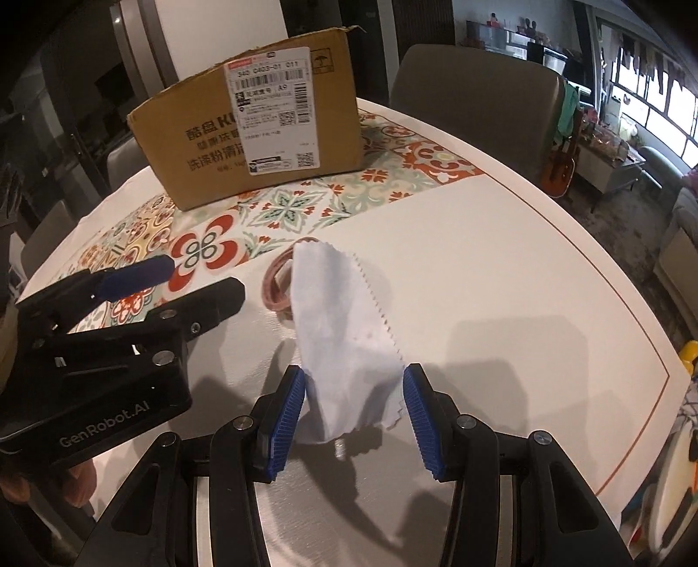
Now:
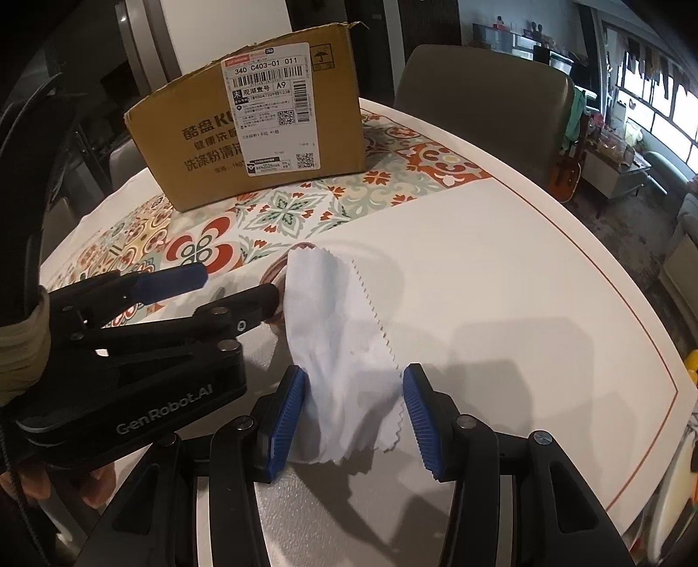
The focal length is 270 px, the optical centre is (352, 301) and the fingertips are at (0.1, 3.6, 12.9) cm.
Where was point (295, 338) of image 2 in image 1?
[302, 326]
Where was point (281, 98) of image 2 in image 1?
[282, 100]
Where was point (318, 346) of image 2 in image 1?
[323, 333]
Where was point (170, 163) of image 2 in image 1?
[173, 163]
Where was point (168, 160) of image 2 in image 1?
[171, 160]
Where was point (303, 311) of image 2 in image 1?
[310, 301]
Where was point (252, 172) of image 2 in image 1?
[254, 171]
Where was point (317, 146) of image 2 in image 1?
[317, 145]
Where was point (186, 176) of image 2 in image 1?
[189, 176]
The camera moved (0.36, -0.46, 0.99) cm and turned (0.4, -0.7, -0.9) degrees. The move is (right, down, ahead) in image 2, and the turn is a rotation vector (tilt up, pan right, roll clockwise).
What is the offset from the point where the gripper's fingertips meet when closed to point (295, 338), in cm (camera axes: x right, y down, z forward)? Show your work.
Match in image 1: (302, 326)
Lens distortion: small
Corrected for the turn = (302, 326) rotated by (-0.4, 0.7, 0.9) degrees = (305, 327)
Disparity in y = 327 − 338 = -11 px
Pixels from centre = 327 − 301 = 26 px
Depth = (focal length × move down − pixels from centre × move ahead) / disparity = (270 × (-0.46) − 26 × 0.99) / (-11) = (-124.2 − 25.74) / (-11) = -149.94 / (-11) = 13.6 cm
Right of the camera = (x − centre x) × depth / focal length = (295 − 352) × 13.6 / 270 = -2.9 cm
Down from the camera = (y − centre y) × depth / focal length = (338 − 301) × 13.6 / 270 = 1.9 cm
From the fingertips = (right, down, depth) − fingertips = (-2.9, 1.9, 13.6) − (0.1, 3.6, 12.9) = (-3.0, -1.7, 0.7) cm
Is that point where the fingertips would close? maybe
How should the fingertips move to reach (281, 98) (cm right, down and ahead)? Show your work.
Match in image 1: (282, 100)
Lens distortion: too large to triangulate
Estimated depth ≈ 16.8 cm
Right of the camera ≈ -5.8 cm
Down from the camera ≈ -16.5 cm
From the fingertips = (right, down, depth) − fingertips = (-5.8, -16.5, 16.8) − (0.1, 3.6, 12.9) = (-5.9, -20.1, 3.9) cm
Is that point where the fingertips would close? no
